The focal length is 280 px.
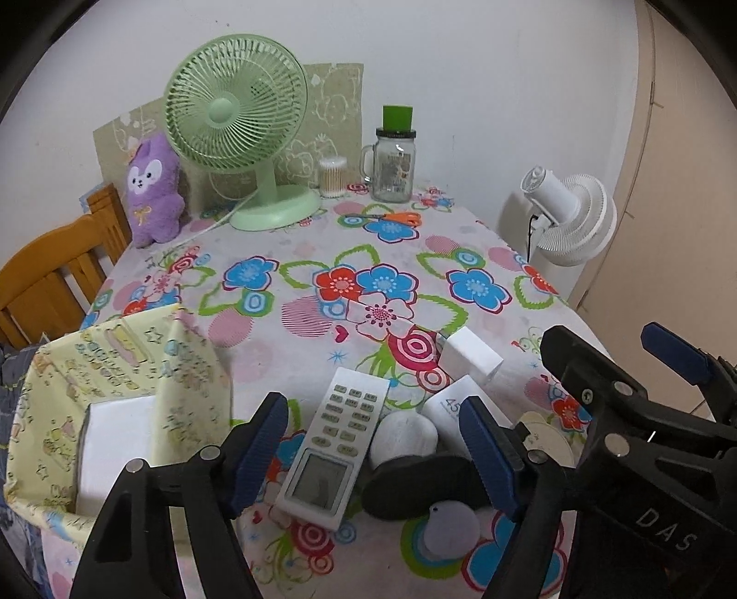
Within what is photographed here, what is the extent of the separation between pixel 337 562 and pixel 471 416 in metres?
0.138

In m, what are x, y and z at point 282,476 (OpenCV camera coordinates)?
(-0.064, 0.111, 0.176)

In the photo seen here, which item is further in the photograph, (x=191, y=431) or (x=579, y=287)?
(x=579, y=287)

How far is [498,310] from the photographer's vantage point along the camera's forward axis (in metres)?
0.301

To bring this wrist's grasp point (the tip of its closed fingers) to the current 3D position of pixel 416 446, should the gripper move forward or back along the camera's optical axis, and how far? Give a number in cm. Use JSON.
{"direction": "forward", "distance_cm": 4.7}

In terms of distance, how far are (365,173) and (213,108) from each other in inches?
15.33

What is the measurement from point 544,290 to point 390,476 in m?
0.318

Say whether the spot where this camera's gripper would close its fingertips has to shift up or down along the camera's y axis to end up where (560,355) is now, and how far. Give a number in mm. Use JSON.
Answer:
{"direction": "up", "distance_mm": 22}

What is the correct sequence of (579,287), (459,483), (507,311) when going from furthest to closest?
(579,287) > (507,311) > (459,483)

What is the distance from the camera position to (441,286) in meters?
0.326

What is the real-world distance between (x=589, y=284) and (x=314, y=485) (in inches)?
54.18

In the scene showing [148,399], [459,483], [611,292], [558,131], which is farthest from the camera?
[611,292]

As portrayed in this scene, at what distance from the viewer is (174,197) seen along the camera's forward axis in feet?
1.302

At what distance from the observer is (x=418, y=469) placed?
14.5 centimetres

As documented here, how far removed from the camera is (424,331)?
0.899 ft

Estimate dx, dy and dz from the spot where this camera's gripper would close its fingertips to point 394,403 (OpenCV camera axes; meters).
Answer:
(0.020, 0.031, 0.092)

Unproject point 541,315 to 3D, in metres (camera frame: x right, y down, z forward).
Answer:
(0.204, -0.007, 0.296)

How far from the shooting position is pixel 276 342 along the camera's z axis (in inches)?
10.31

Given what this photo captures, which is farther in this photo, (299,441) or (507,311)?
(507,311)

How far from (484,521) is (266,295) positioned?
0.307 metres

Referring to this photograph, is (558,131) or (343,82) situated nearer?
(343,82)

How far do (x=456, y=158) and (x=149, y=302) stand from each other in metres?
0.708

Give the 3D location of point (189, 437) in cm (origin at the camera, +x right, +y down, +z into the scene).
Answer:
(-9.9, 6.3, 12.2)

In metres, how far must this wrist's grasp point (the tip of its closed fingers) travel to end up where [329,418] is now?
0.075

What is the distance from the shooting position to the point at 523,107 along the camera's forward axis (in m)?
0.511

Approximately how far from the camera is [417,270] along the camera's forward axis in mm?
346

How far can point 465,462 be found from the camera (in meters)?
0.149
